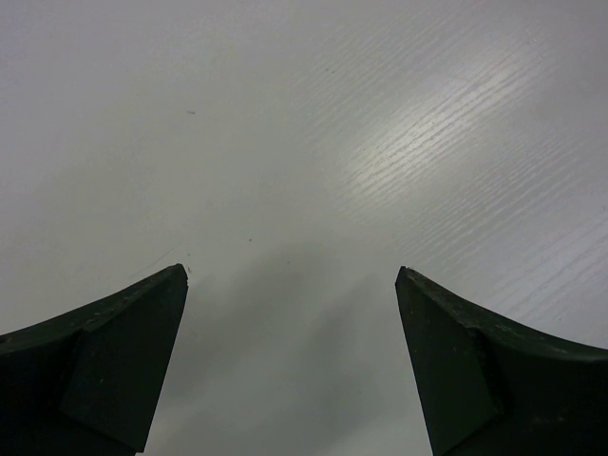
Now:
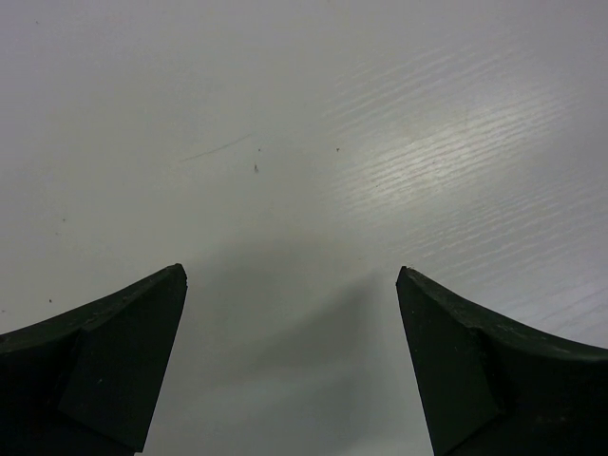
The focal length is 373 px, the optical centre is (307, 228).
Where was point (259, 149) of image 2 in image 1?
[187, 254]
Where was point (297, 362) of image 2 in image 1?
[258, 420]
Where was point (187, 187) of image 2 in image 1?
hidden
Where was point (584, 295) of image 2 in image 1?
hidden
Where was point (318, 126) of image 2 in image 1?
[229, 224]
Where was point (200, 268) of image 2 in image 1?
hidden
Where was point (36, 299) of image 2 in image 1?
hidden
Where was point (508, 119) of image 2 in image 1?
[384, 180]
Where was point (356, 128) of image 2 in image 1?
[260, 219]
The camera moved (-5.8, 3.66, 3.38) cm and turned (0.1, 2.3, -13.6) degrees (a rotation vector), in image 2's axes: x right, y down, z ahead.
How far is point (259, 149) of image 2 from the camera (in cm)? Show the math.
Same point in image 1: (187, 254)
Lens distortion: small
Without the rotation = (187, 254) rotated by (-0.1, -2.3, 13.6) degrees = (167, 224)
Shift in x = 167 − 259 = -92 px
Pixels from centre = 167 − 307 = -140 px
Depth = (focal length × move right − pixels from centre × move ahead) / shift = (373 × (-5.8) − (-140) × 3.38) / (-92) = (-2163.4 − (-473.2)) / (-92) = -1690.2 / (-92) = 18.4 cm
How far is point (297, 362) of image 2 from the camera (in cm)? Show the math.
Same point in image 1: (258, 420)
Lens distortion: small
Without the rotation = (258, 420) rotated by (-0.1, -2.3, 13.6) degrees = (198, 404)
Shift in x = 198 − 297 = -99 px
Pixels from centre = 198 − 307 = -109 px
Depth = (focal length × move right − pixels from centre × move ahead) / shift = (373 × (-5.8) − (-109) × 3.38) / (-99) = (-2163.4 − (-368.42)) / (-99) = -1794.98 / (-99) = 18.1 cm
